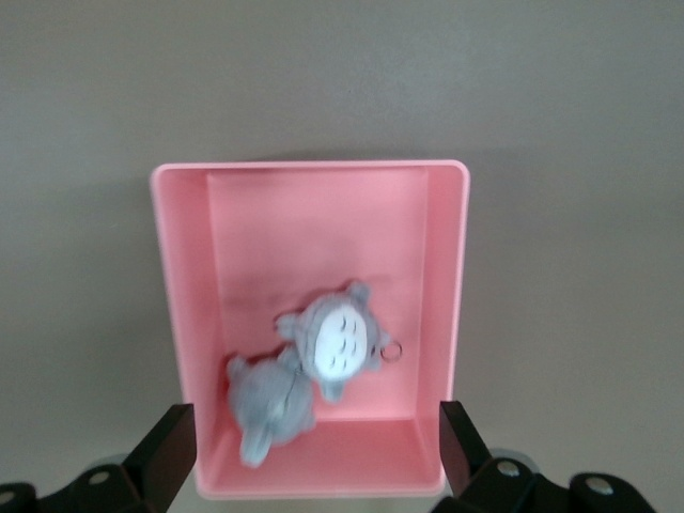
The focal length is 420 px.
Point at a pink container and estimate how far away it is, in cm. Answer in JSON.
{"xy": [258, 235], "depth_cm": 42.5}
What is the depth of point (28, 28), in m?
0.36
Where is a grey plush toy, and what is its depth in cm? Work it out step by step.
Pixel: (340, 339)
Opposite edges: (301, 362), (379, 326)
Size in pixels = √((379 − 301)² + (362 − 326)²) = 86 px
Real size ≈ 8.7 cm
Depth = focal length × real size ÷ size in pixels = 420 × 8.7 ÷ 86 = 42.5 cm
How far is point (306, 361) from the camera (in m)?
0.39
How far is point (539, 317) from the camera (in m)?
0.46
